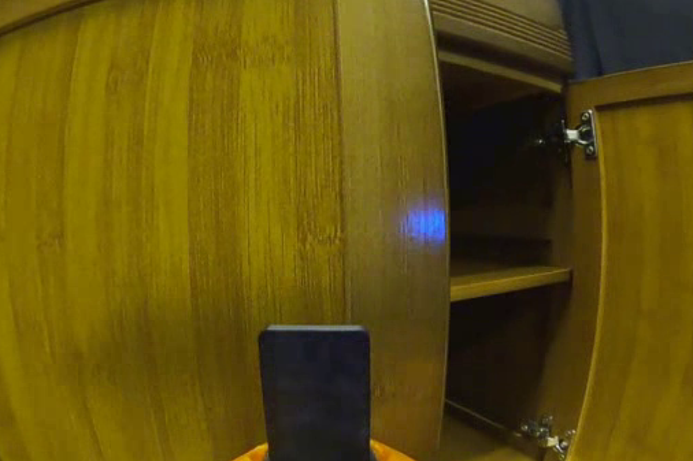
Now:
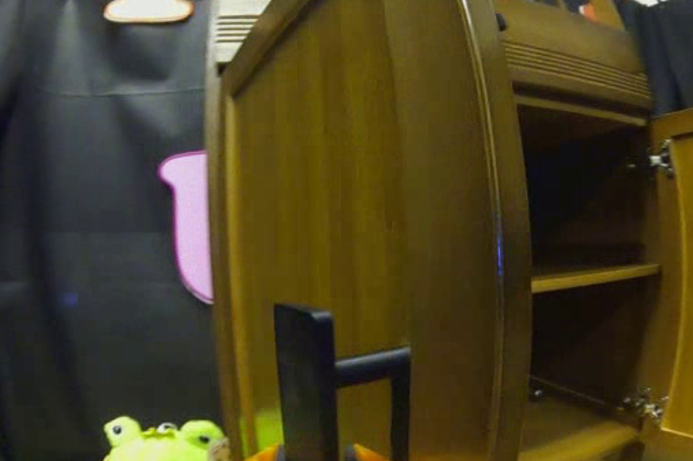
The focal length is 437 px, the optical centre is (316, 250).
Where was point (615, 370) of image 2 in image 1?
[508, 394]
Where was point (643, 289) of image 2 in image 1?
[548, 298]
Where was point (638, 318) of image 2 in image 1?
[541, 333]
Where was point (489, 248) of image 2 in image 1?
moved
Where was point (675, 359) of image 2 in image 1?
[586, 388]
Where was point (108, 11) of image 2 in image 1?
out of view
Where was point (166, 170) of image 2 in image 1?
out of view
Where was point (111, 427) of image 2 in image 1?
out of view
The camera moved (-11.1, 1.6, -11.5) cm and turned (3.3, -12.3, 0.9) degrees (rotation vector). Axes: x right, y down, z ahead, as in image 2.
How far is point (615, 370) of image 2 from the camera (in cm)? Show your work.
Match in image 1: (508, 394)
Lens distortion: too large to triangulate
Depth: about 52.9 cm
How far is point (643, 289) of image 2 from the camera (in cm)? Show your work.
Match in image 1: (548, 298)
Lens distortion: too large to triangulate
Depth: about 47.5 cm
